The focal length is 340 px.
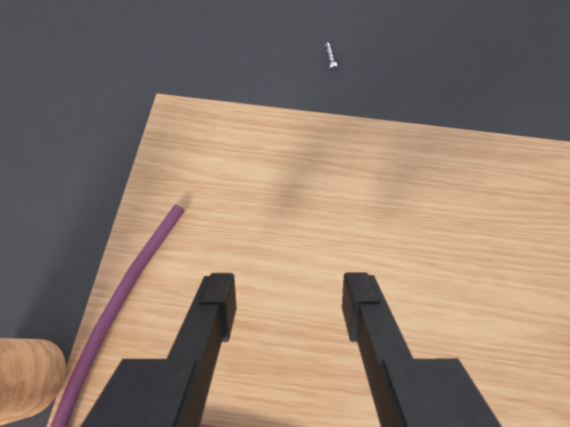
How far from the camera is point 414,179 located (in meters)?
0.198

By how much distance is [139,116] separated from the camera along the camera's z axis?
0.211 m

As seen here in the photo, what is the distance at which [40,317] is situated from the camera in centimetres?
16.6

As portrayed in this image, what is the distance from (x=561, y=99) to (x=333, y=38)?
15.8 cm

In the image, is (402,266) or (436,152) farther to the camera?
(436,152)

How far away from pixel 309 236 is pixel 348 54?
0.445ft

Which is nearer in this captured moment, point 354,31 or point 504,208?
point 504,208

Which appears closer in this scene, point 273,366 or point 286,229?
point 273,366

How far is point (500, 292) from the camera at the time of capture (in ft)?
0.575

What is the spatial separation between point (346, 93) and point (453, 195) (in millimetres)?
93

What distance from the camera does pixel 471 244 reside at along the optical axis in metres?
0.184

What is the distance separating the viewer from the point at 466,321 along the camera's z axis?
0.170m

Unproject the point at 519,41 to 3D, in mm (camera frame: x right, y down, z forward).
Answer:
(169, -124, 241)

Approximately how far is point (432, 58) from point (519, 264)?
5.80 inches

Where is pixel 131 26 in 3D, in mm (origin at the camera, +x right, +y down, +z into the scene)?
(-109, -133, 238)

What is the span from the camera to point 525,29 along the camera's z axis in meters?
0.245

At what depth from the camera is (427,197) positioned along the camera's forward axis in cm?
19.4
